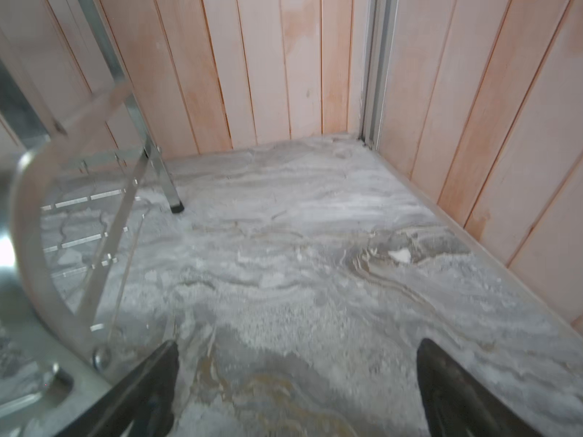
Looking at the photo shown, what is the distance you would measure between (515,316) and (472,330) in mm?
42

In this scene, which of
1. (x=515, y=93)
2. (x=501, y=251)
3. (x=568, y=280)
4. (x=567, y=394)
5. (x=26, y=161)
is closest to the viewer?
(x=26, y=161)

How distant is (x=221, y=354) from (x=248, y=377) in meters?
0.029

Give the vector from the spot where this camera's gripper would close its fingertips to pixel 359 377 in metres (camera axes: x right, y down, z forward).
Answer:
(0.044, 0.054, 0.075)

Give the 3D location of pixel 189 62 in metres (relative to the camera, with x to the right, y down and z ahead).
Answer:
(-0.169, -0.242, 0.408)

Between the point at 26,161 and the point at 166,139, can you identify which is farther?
the point at 166,139

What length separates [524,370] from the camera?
0.165 metres

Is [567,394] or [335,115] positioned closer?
[567,394]

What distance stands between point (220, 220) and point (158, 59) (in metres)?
0.284

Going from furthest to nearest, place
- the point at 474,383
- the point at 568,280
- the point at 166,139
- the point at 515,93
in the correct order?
the point at 166,139, the point at 515,93, the point at 568,280, the point at 474,383

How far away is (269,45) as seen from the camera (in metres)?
0.411

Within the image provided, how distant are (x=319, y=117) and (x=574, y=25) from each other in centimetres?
34.2

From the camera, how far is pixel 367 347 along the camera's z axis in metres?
0.185

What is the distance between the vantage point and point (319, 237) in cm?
28.4

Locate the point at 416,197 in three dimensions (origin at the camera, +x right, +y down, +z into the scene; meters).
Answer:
(0.171, -0.027, 0.328)

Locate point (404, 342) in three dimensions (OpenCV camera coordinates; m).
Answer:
(0.087, 0.089, 0.185)

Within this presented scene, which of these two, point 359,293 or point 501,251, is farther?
point 501,251

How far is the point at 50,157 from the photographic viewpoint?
123mm

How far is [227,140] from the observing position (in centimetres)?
47.9

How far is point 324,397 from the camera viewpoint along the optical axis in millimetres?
164

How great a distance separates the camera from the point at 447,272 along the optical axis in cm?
23.0

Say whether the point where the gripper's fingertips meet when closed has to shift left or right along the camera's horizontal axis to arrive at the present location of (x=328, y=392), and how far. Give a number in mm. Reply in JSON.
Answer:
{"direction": "right", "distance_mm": 22}

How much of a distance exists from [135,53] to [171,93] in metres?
0.068

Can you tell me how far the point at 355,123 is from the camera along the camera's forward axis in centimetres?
49.7

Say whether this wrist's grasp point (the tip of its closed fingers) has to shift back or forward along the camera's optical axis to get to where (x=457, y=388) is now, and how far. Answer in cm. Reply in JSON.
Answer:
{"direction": "back", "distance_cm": 2.1}

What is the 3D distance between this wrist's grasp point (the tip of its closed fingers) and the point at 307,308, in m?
0.123

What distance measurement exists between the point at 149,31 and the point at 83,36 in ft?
0.310
